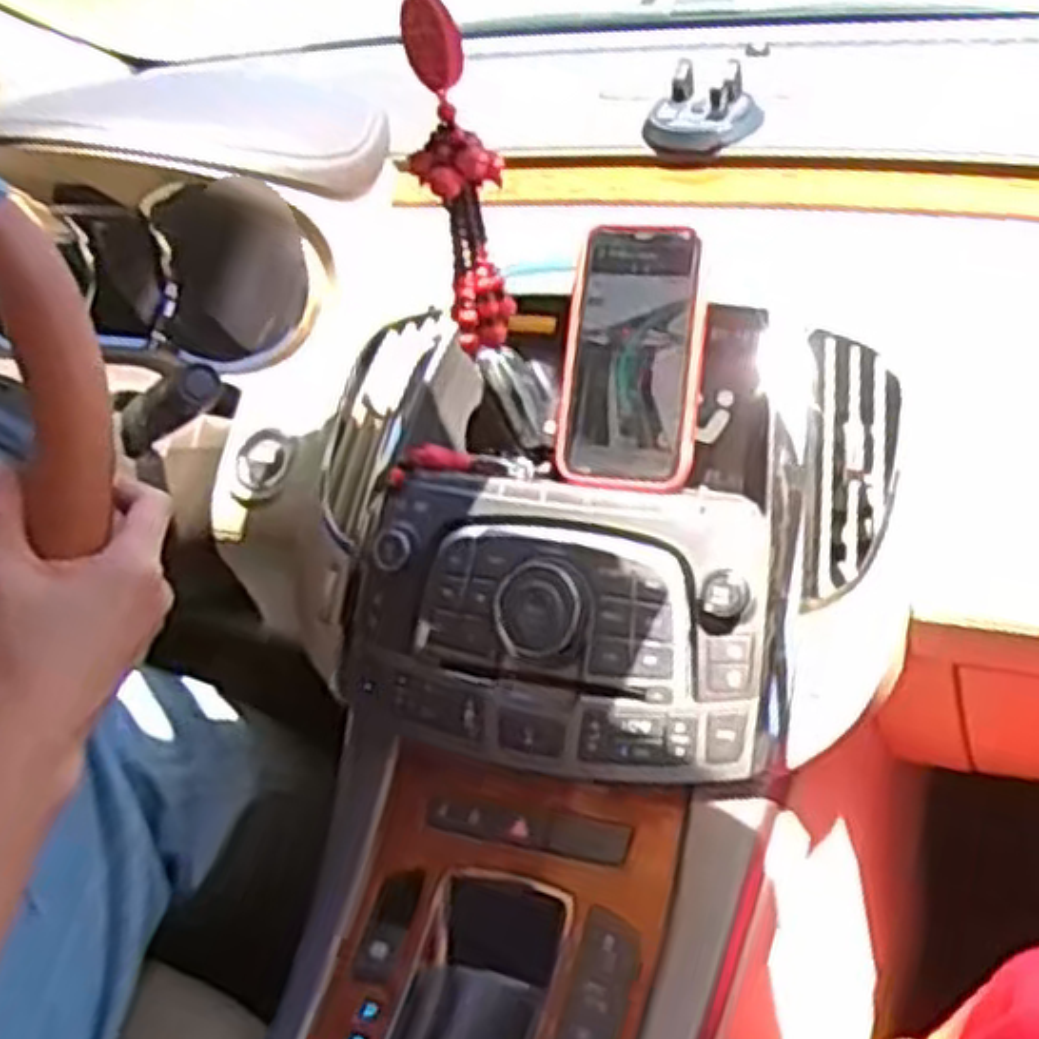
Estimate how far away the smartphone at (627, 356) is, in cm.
72.2
